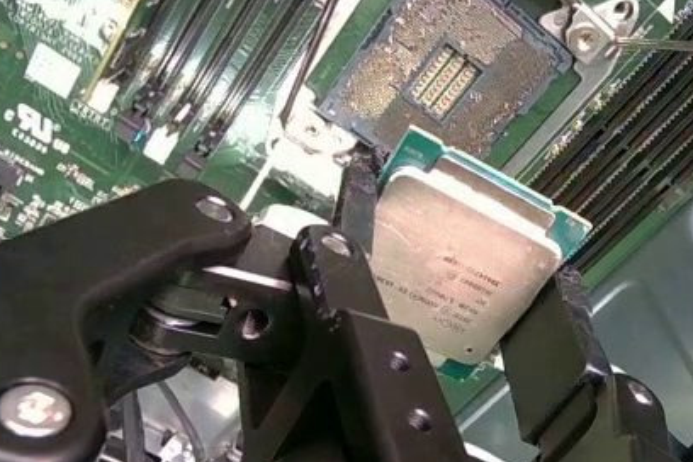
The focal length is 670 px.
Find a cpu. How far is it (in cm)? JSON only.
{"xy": [452, 252], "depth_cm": 14.3}
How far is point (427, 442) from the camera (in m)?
0.077
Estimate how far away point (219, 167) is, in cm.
21.6
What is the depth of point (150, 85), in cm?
19.4
